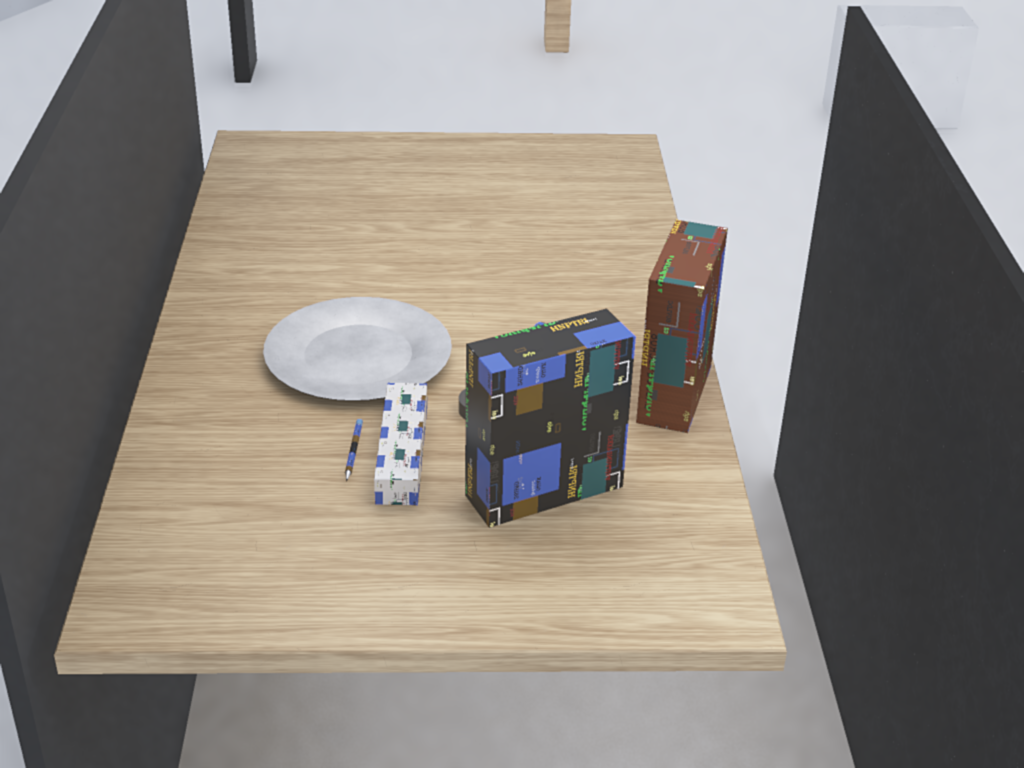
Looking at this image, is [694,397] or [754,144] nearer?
[694,397]

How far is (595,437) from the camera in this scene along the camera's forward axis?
1.59 metres

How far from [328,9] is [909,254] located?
317.9cm

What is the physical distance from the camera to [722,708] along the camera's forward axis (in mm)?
2338

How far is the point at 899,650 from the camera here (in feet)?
6.63

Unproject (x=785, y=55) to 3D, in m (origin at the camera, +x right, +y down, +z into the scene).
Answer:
(0.840, -1.009, 4.544)

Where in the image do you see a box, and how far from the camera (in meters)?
(401, 444), 1.644 meters

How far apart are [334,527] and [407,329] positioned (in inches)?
15.16

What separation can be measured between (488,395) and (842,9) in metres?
2.90

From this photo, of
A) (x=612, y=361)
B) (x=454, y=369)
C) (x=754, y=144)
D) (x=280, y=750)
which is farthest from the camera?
(x=754, y=144)

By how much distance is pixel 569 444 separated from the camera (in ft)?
5.16

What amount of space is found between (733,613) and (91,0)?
3943 mm

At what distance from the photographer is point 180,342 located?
1868mm

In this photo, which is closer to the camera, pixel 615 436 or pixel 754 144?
pixel 615 436

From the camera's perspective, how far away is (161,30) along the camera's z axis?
2.07 metres

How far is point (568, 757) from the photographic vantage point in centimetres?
224.9

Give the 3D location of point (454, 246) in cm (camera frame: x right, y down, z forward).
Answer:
(-8.1, -19.4, 208.5)

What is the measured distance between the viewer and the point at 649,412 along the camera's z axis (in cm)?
173.4
